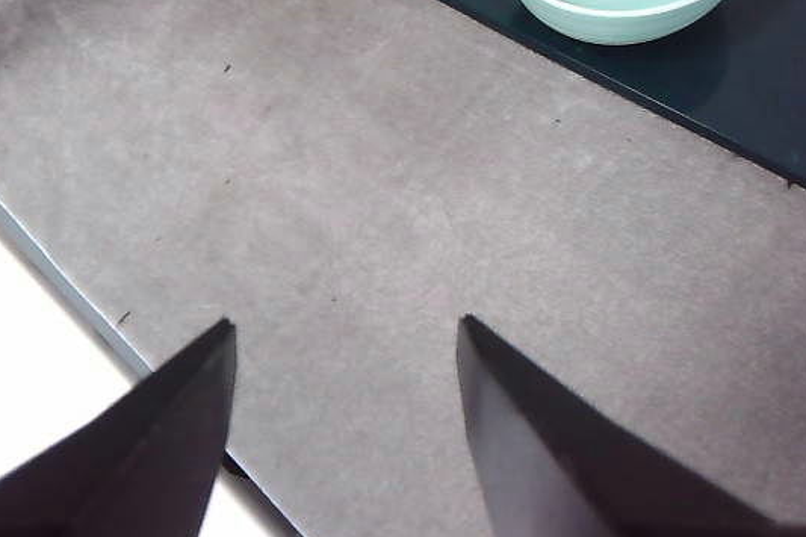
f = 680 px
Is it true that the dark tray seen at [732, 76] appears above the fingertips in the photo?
yes
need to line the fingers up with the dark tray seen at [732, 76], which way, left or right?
right
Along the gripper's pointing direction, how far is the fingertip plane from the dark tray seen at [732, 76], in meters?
0.216
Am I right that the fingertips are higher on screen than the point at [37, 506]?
yes
